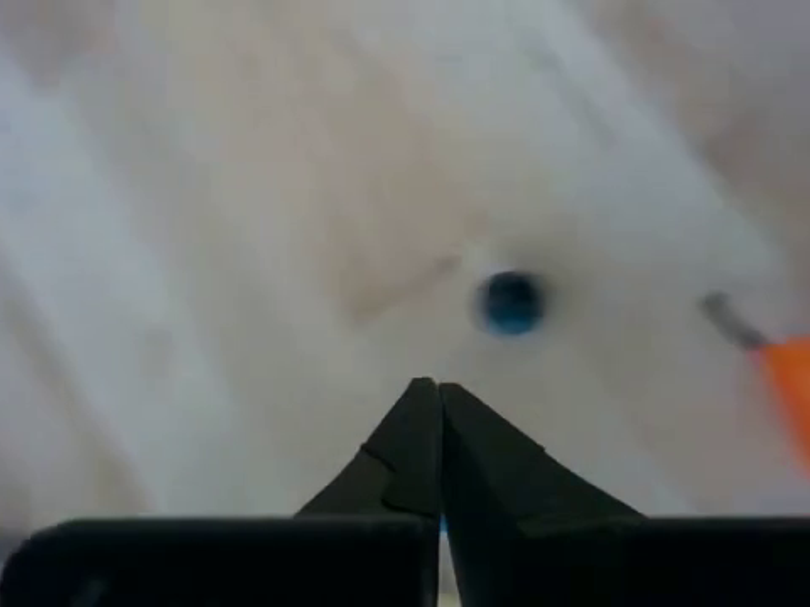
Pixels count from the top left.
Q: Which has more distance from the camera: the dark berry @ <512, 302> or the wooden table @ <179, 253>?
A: Looks like the wooden table.
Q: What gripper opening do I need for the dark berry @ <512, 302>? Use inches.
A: Close to 0.6 in.
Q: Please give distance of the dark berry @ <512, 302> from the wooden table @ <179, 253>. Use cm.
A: About 9.7 cm, straight-line.
